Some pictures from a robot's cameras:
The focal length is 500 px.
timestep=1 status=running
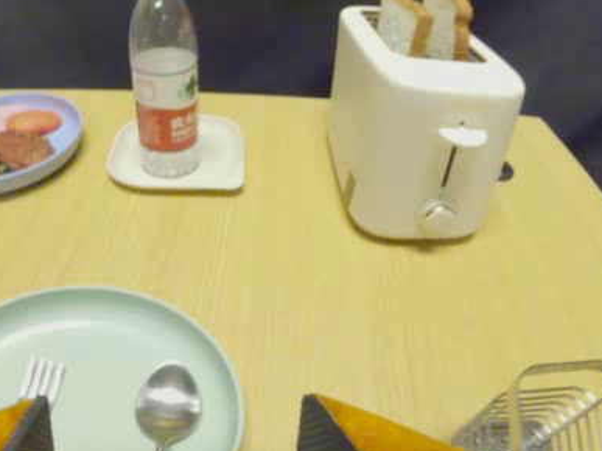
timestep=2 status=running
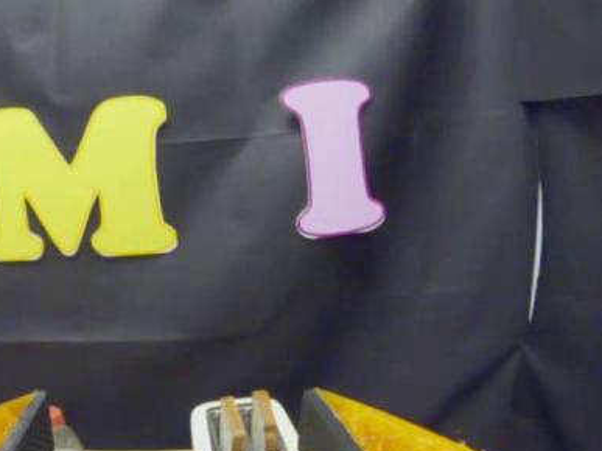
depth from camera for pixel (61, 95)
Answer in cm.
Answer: 76.3
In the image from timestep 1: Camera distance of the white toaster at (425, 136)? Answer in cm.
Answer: 35.8
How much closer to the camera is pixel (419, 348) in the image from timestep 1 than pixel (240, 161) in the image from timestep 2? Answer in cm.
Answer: 50.3
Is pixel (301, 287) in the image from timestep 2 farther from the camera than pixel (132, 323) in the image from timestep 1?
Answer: Yes.
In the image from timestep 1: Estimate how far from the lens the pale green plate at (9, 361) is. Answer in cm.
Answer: 27.8
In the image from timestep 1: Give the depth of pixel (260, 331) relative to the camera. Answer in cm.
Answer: 34.7
